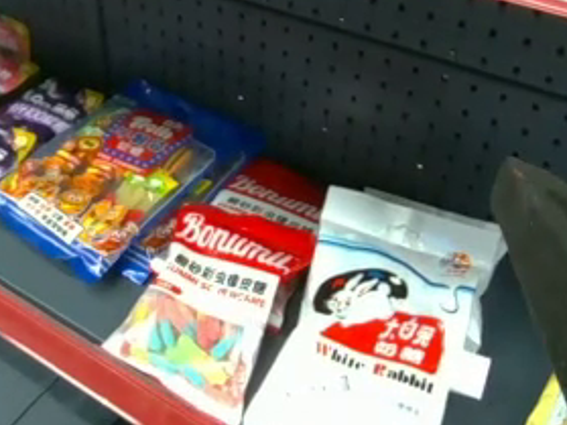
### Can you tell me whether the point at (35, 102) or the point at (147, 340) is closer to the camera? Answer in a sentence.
Measured from the camera, the closer of the point at (35, 102) and the point at (147, 340) is the point at (147, 340).

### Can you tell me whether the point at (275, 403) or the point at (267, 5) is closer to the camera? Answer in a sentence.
Measured from the camera, the closer of the point at (275, 403) and the point at (267, 5) is the point at (275, 403).

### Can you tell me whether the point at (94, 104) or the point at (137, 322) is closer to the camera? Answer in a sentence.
Measured from the camera, the closer of the point at (94, 104) and the point at (137, 322) is the point at (137, 322).

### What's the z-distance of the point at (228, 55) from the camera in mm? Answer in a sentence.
The point at (228, 55) sits 679 mm from the camera.

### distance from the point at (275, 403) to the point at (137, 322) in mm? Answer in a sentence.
The segment joining the point at (275, 403) and the point at (137, 322) has a length of 131 mm.

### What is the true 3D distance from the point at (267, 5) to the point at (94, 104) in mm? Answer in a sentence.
The point at (94, 104) lies at a distance from the point at (267, 5) of about 239 mm.

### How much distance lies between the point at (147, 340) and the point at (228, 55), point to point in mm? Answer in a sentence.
The vector from the point at (147, 340) to the point at (228, 55) has a length of 303 mm.

